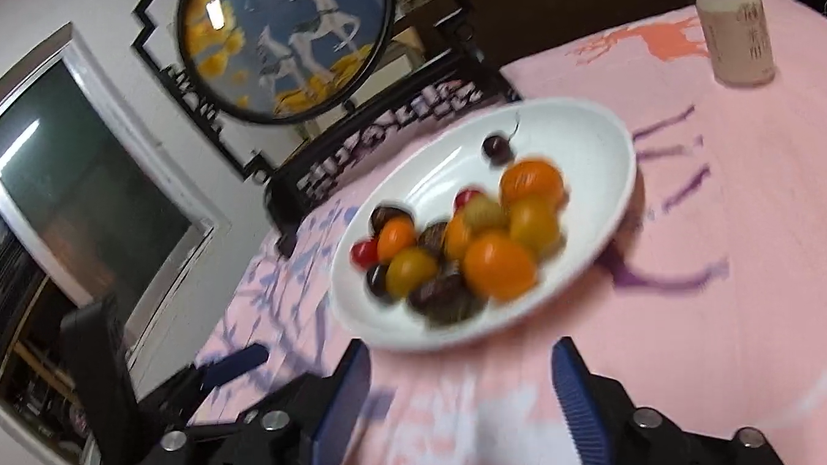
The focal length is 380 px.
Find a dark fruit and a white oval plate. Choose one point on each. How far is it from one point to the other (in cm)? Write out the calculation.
Dark fruit: pixel (385, 213), depth ≈ 30.1 cm
White oval plate: pixel (579, 136), depth ≈ 28.3 cm
Gap in the image plane ≈ 16.8 cm
Depth gap = 30.1 - 28.3 = 1.8 cm
Straight-line distance = √(gap in the image plane² + depth gap²) = √(16.8² + 1.8²) = 16.9 cm
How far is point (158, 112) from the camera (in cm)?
95.6
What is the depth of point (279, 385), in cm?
29.1
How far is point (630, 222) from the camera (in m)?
0.220
